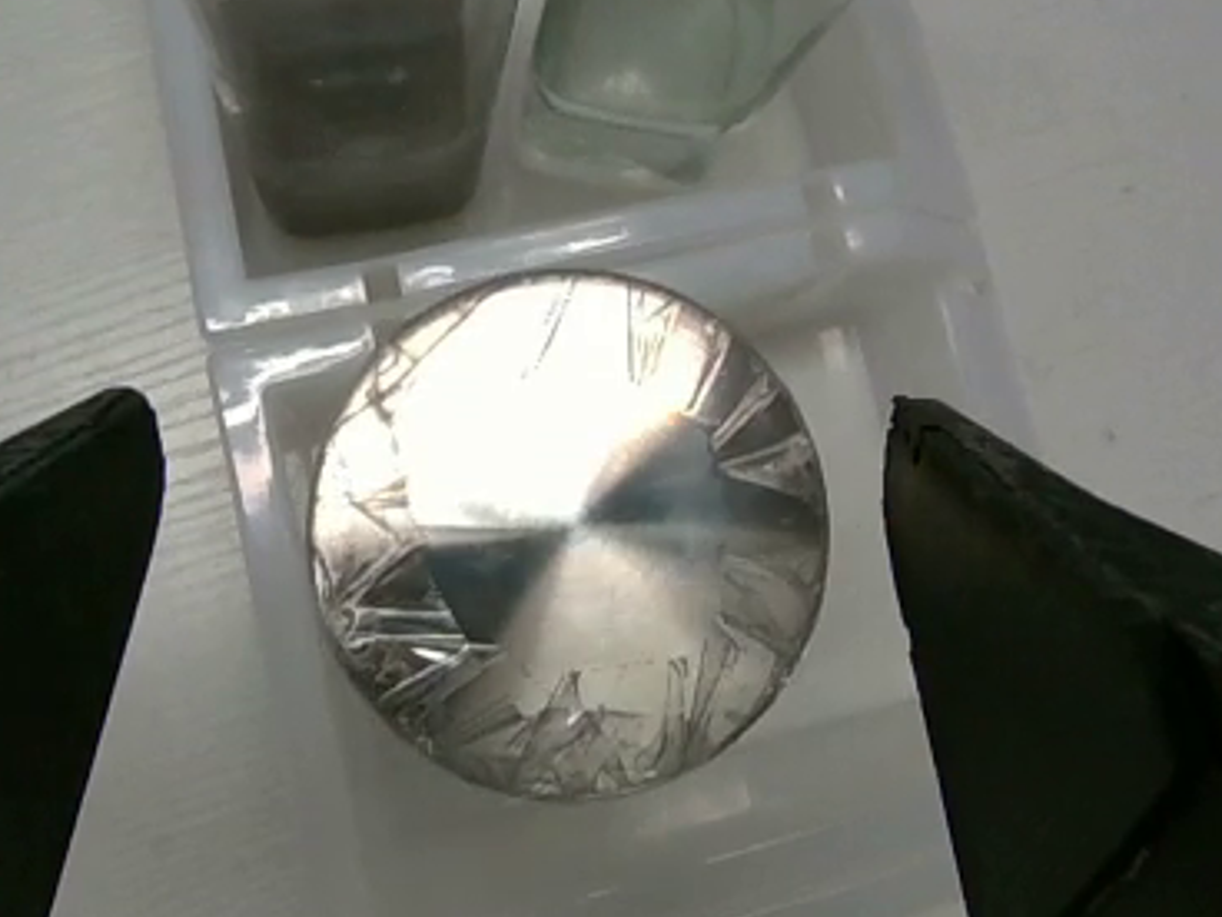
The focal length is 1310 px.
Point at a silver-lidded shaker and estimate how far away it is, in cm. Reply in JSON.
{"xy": [569, 529], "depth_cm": 17.1}
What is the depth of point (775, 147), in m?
0.35
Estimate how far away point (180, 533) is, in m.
0.31
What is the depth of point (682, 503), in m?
0.17
